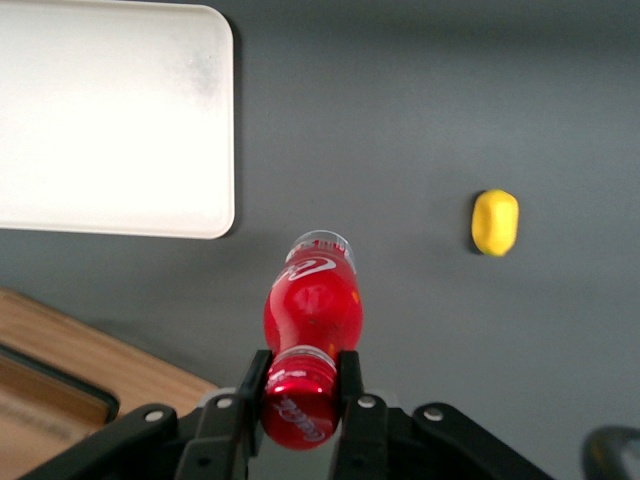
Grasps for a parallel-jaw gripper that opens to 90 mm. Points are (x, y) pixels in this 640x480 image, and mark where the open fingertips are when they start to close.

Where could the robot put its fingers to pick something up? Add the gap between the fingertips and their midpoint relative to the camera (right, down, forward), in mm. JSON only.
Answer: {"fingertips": [[464, 223], [521, 219]], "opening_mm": 71, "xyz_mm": [209, -23, 479]}

